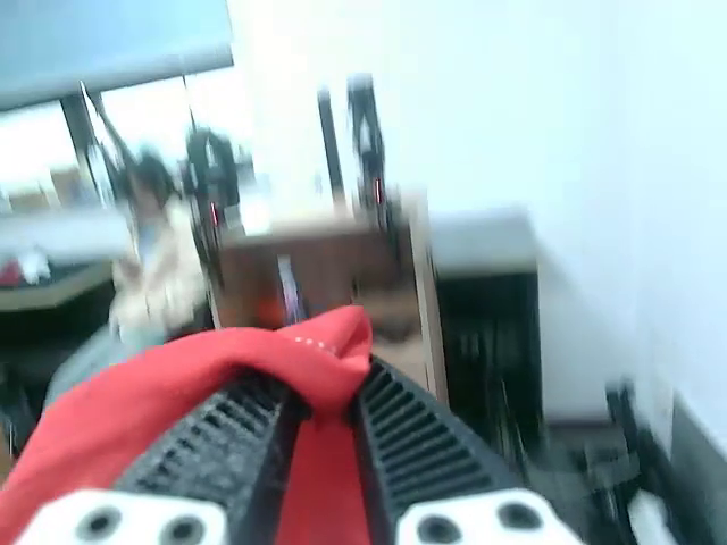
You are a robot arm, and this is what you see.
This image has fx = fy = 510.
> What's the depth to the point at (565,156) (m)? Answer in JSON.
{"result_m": 1.098}
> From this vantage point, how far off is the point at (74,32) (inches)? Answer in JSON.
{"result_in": 67.3}
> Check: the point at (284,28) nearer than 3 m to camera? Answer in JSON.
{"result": true}
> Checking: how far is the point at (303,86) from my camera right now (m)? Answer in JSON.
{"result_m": 1.204}
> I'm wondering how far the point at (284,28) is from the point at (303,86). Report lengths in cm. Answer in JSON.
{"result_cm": 12.9}
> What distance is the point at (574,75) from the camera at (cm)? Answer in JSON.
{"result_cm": 103.7}
